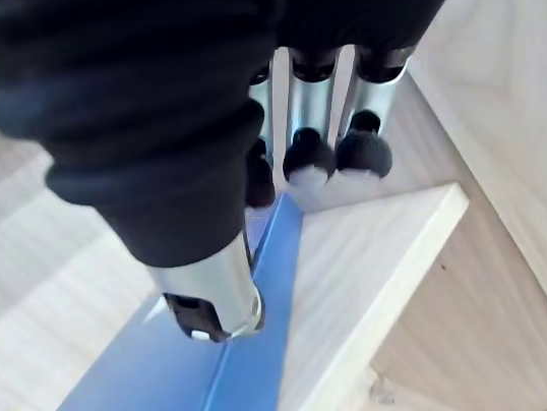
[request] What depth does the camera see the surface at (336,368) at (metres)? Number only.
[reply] 0.156
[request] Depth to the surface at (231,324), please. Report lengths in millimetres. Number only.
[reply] 92
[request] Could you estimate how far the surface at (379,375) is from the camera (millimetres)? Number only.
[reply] 469
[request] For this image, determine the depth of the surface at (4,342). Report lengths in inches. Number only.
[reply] 13.0
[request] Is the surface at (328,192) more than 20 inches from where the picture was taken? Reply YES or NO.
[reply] NO
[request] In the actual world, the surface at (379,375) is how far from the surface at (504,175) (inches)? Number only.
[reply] 15.1
